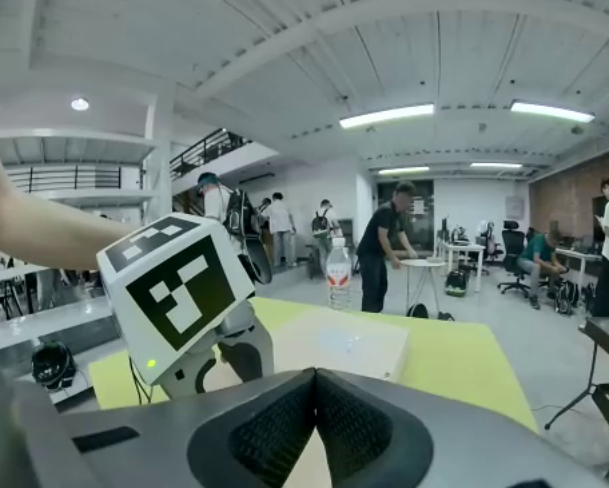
From the camera's viewpoint, is the spot at (225, 143) closer in than the spot at (338, 86)? (Y/N) -> N.
what is distance between the spot at (425, 248) and the spot at (307, 145)
(in m) Answer in a sentence. -> The spot at (425, 248) and the spot at (307, 145) sit about 4.38 m from each other.
Along the viewing direction, how far away is the spot at (482, 195)? (in m) Answer in a sentence. -> The image puts the spot at (482, 195) at a depth of 4.58 m.
What is the distance between the camera and the spot at (444, 300)? (in m) Answer in a sentence. -> The estimated depth of the spot at (444, 300) from the camera is 2.56 m.
Estimate how far from the lens the spot at (213, 120) is. (in m) Answer in a sentence. -> The distance between the lens and the spot at (213, 120) is 2.59 m.
Find the depth of the spot at (425, 248). (in m) Answer in a sentence. -> The camera sees the spot at (425, 248) at a depth of 5.47 m.
